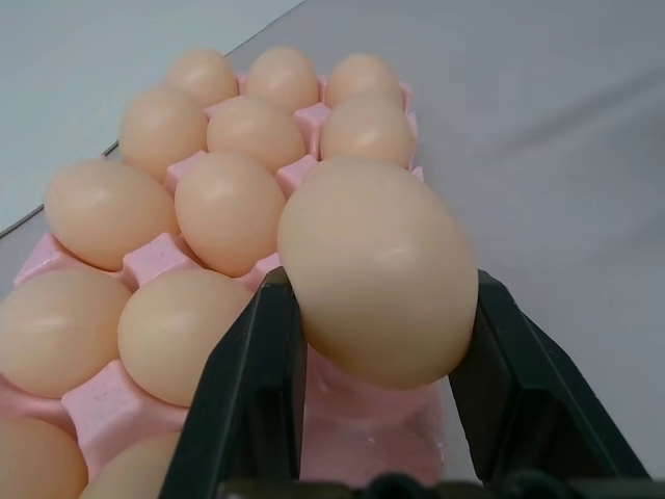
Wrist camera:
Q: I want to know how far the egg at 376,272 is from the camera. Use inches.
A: Around 2.8 in.
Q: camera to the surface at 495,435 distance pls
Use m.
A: Around 0.067 m.
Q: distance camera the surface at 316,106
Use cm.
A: Around 20.0 cm.
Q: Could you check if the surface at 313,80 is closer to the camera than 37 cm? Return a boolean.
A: True
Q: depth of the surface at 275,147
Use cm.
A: Around 16.6 cm.
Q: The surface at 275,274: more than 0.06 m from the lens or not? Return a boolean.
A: True
